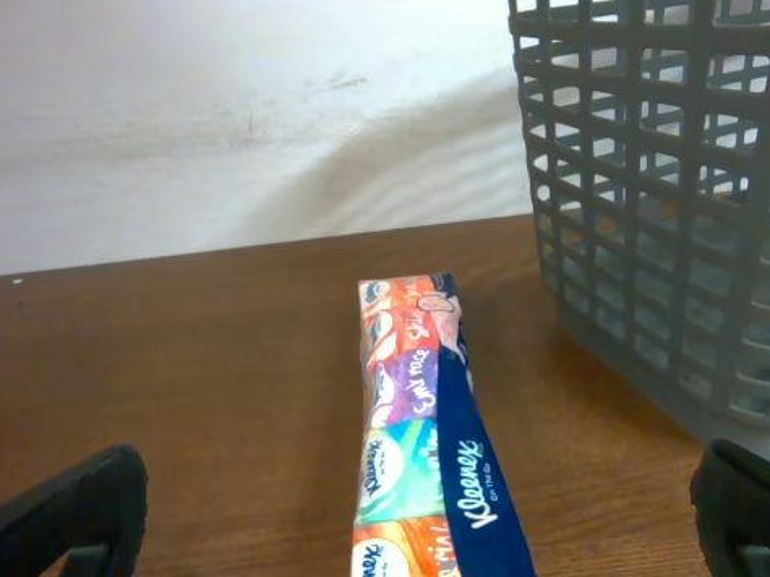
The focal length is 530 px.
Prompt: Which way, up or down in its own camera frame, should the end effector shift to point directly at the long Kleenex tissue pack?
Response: down

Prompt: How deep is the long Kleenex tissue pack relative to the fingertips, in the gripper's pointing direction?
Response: ~85 millimeters

